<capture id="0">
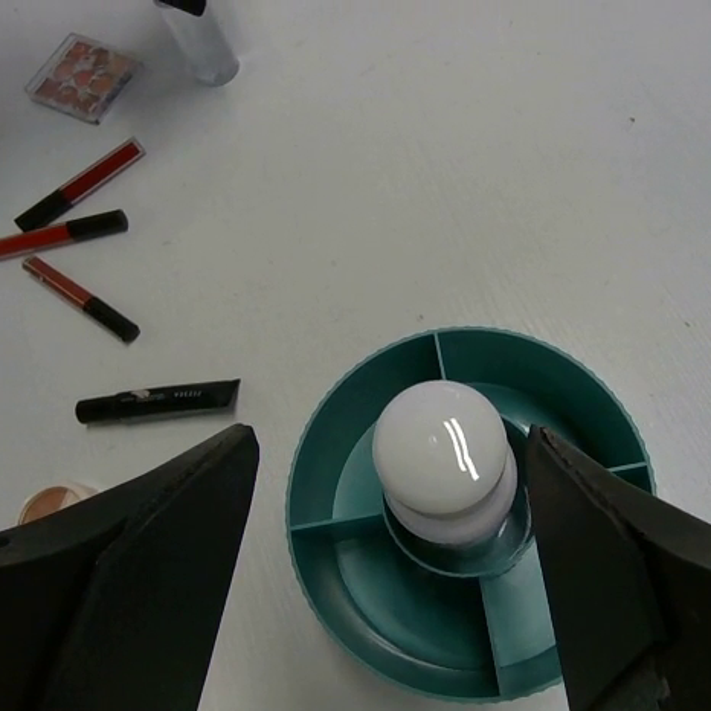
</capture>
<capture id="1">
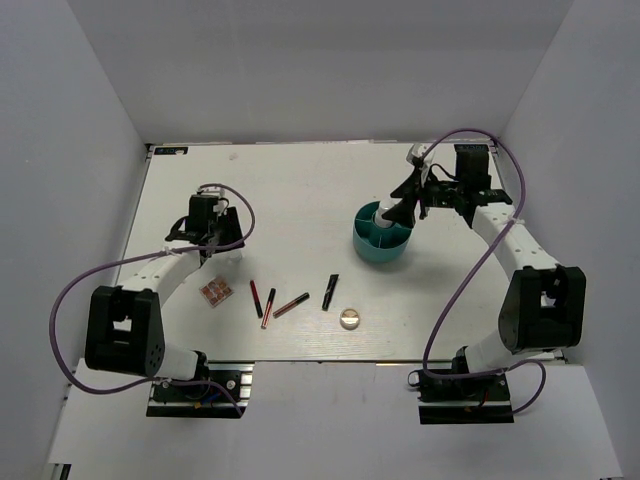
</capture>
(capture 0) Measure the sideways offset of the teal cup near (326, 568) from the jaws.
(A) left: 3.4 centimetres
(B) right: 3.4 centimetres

A

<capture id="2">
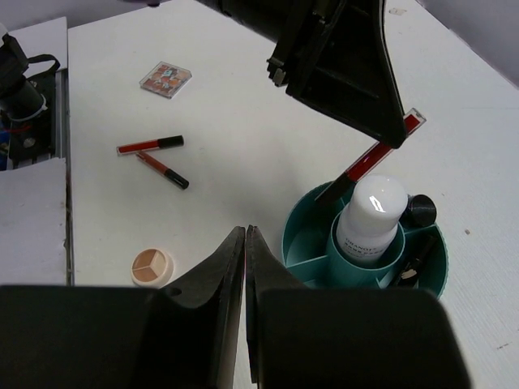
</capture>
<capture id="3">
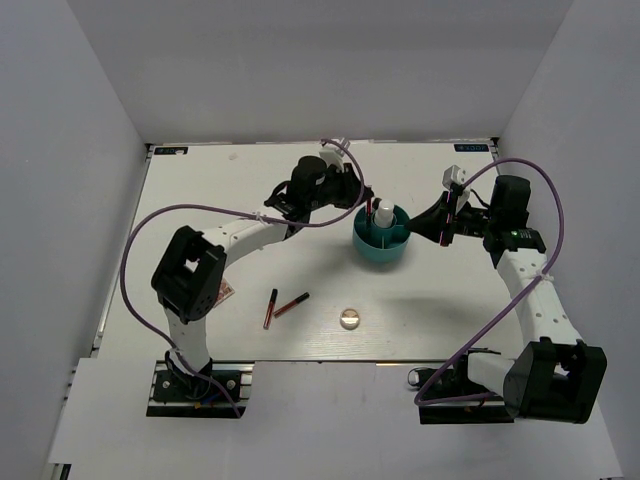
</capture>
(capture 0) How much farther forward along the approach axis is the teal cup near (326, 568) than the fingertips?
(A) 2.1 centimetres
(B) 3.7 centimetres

A

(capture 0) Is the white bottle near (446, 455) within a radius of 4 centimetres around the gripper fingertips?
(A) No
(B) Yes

B

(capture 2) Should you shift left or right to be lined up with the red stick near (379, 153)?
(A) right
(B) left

A

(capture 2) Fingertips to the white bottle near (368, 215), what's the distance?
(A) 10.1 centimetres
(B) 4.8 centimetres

A

